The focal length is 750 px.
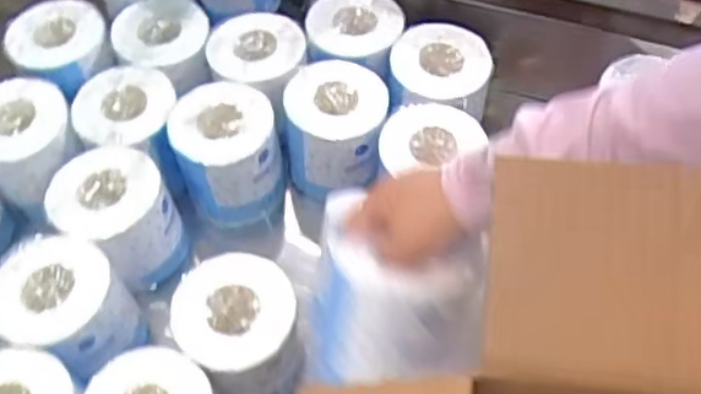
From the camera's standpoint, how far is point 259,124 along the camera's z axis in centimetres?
69.6

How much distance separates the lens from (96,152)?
0.68 meters

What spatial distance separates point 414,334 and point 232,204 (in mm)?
303

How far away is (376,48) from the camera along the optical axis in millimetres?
754

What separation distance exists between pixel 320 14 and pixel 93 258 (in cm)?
33.9

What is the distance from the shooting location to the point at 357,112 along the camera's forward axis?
2.293 ft

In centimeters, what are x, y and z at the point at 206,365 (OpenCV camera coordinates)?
(-10.9, 12.7, 56.7)

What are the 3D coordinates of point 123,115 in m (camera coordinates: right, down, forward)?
(-0.214, -0.076, 0.710)

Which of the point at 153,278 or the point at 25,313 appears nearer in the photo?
the point at 25,313

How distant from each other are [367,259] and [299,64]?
0.30m

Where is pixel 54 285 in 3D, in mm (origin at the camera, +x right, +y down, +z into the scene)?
(-242, 72, 614)

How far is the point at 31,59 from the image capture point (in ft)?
2.48

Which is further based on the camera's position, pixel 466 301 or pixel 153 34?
pixel 153 34

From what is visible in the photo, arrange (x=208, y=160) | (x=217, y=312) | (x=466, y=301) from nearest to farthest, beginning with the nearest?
(x=466, y=301) < (x=217, y=312) < (x=208, y=160)

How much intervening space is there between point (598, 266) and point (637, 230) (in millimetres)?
25

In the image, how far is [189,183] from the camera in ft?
2.44

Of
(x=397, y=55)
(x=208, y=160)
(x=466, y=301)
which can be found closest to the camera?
(x=466, y=301)

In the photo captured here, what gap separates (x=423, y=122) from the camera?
2.279ft

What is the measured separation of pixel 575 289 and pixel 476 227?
0.15m

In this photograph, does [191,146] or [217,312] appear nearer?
[217,312]

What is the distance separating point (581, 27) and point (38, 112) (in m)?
0.53

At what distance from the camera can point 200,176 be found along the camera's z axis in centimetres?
70.5

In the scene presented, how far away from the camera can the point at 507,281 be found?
34.5 cm
